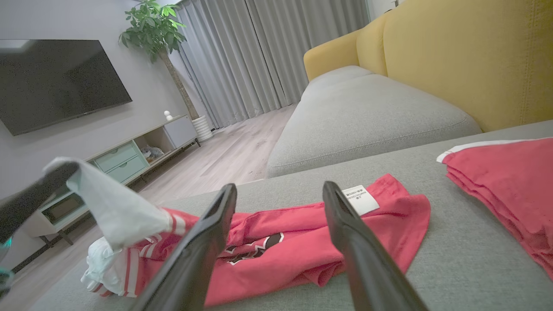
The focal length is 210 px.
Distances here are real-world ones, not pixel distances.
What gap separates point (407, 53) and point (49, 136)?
2731mm

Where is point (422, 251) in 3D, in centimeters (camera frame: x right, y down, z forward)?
(12.8, 6.9, 18.6)

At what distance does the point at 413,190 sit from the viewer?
256 mm

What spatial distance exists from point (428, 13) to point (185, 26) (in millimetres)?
3794

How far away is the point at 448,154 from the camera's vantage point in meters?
0.235

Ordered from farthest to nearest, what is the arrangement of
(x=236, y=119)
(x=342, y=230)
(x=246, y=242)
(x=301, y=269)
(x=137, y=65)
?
(x=236, y=119), (x=137, y=65), (x=246, y=242), (x=301, y=269), (x=342, y=230)

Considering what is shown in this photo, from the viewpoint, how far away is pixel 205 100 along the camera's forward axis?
3.884 metres

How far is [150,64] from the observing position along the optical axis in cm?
297.9

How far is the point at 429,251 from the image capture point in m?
0.183

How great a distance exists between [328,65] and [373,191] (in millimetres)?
2610

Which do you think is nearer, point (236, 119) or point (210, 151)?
point (210, 151)

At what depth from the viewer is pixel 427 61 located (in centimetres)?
71.6

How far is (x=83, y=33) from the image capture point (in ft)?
7.211

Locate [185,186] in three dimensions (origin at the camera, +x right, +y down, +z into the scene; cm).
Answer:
(-76.8, 11.3, 180.1)

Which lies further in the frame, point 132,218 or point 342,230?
point 132,218

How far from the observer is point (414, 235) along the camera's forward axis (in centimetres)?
19.7

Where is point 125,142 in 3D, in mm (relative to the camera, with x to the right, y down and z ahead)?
(-1482, -305, 2058)

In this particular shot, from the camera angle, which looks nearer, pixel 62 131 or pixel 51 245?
pixel 51 245

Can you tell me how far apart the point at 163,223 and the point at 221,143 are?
269.7 centimetres

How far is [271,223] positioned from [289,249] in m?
0.049

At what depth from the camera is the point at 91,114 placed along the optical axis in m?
2.160

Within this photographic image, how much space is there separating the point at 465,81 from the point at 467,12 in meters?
0.157

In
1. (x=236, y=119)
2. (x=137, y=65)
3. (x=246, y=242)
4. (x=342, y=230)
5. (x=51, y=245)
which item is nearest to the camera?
(x=342, y=230)
